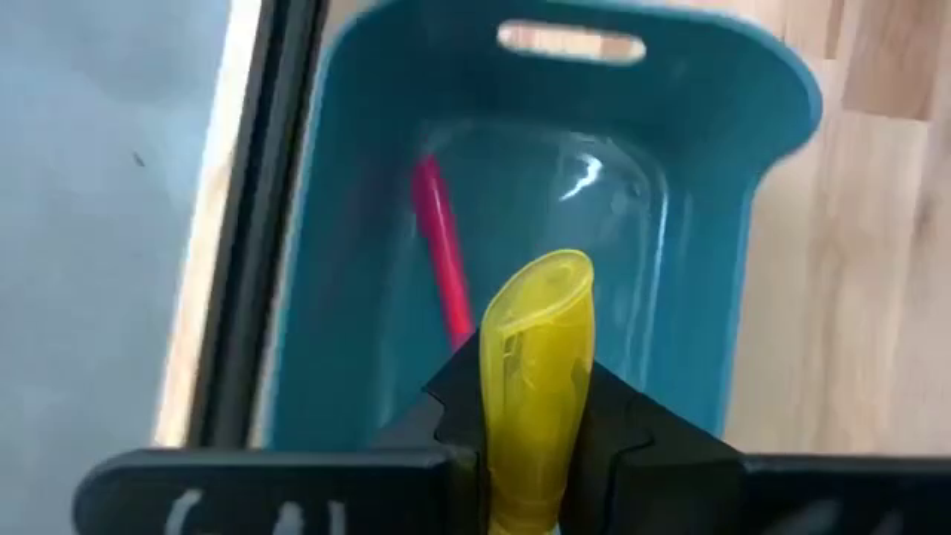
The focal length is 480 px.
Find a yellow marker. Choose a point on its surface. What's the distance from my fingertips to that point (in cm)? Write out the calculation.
Where the fingertips would meet: pixel (523, 356), depth ≈ 11.0 cm
Yellow marker: pixel (537, 342), depth ≈ 6.3 cm
Ahead = object depth - fingertip depth = 6.3 - 11.0 = -4.7 cm
Right of the fingertips ≈ -0.2 cm
Down from the fingertips ≈ -1.0 cm
Total distance = √(ahead² + right² + down²) = √((-4.7)² + (-0.2)² + (-1.0)²) = 4.8 cm
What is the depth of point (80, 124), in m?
1.133
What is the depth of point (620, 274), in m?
0.207
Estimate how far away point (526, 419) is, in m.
0.066
